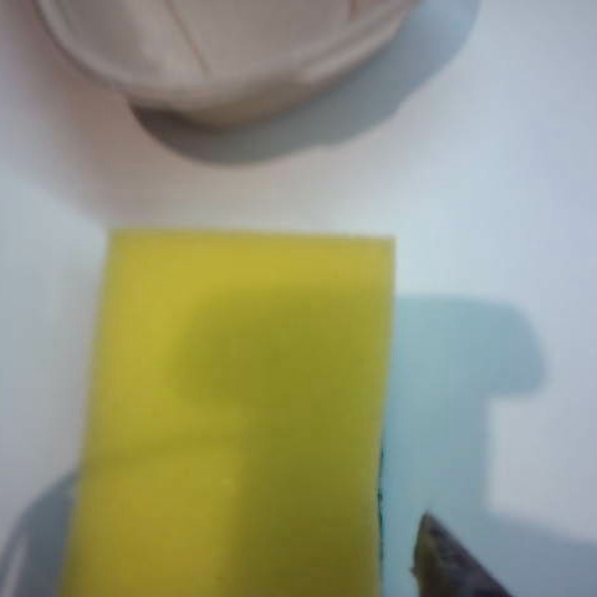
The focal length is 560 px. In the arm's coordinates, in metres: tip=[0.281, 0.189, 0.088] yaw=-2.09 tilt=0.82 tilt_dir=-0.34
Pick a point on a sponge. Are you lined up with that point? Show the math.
Sponge: pixel (229, 479)
Spot straight below the gripper: (218, 503)
Gap right in the picture ≈ 0.002 m
Gap up in the picture ≈ 0.005 m
Picture right, in the arm's axes = (cos(yaw), sin(yaw)) = (cos(-2.09), sin(-2.09)) = (-0.496, -0.868)
Picture up, in the arm's axes = (-sin(yaw), cos(yaw)) = (0.868, -0.496)
Move = gap right × picture right + gap up × picture up = 0.002 × (-0.496, -0.868) + 0.005 × (0.868, -0.496) = (0.003, -0.004) m
Target = tip + move = (0.281, 0.189) + (0.003, -0.004) = (0.284, 0.185) m
Length of the move = √(0.003² + (-0.004)²) = 0.005 m
Lined up (within 0.02 m)? 0.005 < 0.02, so yes
